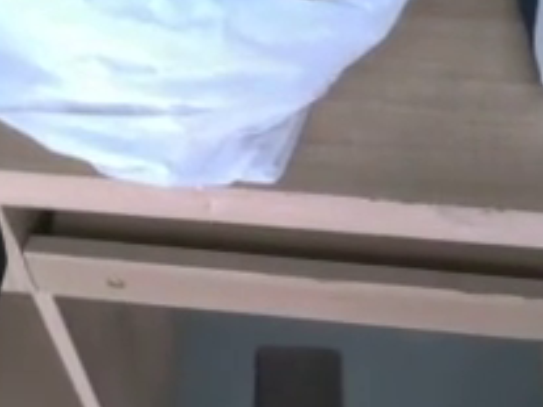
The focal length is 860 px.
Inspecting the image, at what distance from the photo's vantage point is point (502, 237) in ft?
1.401

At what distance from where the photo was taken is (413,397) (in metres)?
1.114

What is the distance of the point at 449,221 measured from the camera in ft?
1.380

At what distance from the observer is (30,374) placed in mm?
989

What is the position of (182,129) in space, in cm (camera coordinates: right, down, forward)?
(-4.1, -3.2, 39.1)

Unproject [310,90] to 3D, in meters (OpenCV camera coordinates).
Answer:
(0.018, -0.053, 0.415)

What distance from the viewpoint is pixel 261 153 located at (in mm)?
406

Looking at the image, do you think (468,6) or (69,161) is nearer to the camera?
(69,161)

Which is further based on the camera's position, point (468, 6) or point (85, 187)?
point (468, 6)

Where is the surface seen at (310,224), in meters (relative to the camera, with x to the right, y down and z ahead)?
(0.019, 0.011, 0.431)

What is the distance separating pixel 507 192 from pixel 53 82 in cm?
22.0

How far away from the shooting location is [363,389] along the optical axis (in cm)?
112.0

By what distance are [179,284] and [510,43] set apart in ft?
0.770

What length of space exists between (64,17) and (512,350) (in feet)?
3.077

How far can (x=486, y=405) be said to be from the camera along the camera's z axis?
43.72 inches

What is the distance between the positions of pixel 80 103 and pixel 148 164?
0.041 meters

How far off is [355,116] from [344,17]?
68mm

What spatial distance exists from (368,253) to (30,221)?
0.201 metres

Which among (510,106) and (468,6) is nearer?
(510,106)

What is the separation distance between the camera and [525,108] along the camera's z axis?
455mm

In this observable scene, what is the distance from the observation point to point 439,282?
500mm
